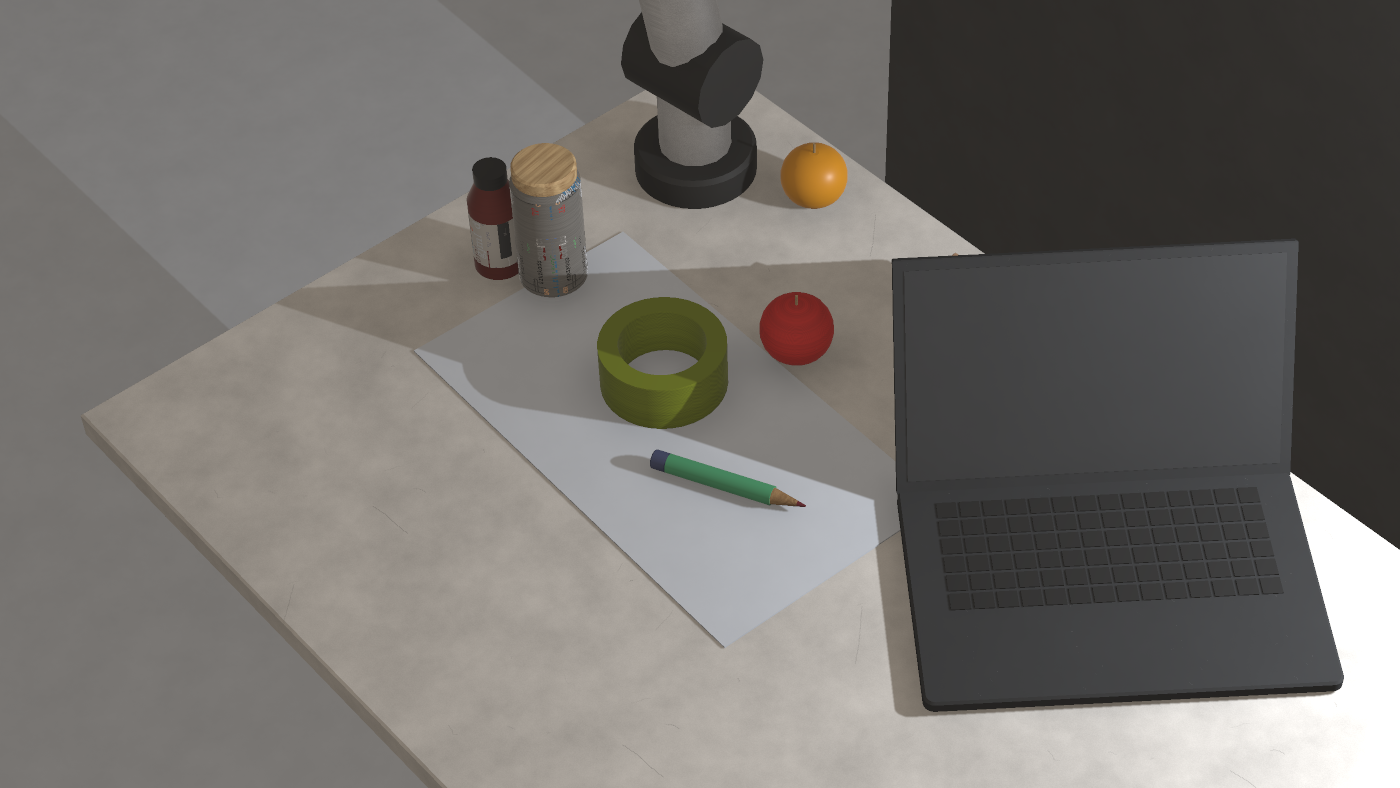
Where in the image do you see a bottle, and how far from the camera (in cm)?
(492, 220), 226.2 cm

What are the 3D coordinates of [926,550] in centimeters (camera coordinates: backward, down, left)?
(-207.0, 12.6, -18.2)

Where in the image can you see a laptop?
(1104,477)

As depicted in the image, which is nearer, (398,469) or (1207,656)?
(1207,656)

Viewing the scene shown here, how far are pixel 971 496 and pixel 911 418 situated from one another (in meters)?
0.083

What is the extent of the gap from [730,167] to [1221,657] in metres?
0.669

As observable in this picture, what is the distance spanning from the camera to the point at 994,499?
2105mm

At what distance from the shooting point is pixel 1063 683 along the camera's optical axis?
197.6 cm

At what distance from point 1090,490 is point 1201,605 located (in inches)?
5.61

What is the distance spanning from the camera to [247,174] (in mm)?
3388

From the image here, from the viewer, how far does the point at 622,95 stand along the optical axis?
11.410ft

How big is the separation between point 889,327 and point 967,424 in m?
0.195

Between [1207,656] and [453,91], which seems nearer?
[1207,656]

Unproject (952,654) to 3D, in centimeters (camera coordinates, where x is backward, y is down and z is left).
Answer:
(-199.7, 20.2, -19.6)

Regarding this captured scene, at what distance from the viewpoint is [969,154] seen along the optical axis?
2739 mm

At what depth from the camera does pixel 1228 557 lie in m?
2.057

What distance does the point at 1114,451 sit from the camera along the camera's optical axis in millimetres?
2105

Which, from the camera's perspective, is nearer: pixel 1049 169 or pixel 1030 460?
pixel 1030 460

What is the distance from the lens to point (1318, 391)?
2485 millimetres
